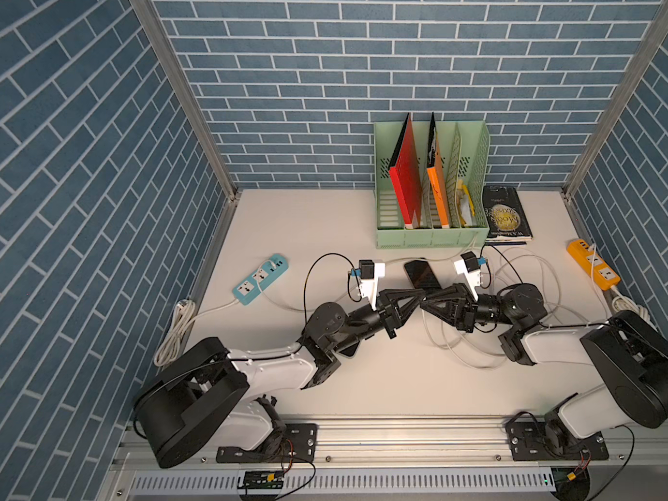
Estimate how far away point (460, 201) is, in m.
1.160
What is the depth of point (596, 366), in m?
0.495
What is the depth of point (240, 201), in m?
1.206
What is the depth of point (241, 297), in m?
0.943
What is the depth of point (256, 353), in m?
0.532
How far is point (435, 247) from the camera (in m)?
1.065
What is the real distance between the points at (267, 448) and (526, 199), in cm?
103.0
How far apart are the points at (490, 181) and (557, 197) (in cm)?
23.5
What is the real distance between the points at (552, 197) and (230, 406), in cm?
114.5
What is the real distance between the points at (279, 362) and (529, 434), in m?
0.563
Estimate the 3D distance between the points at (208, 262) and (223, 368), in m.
0.706
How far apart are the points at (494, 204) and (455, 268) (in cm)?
53.7
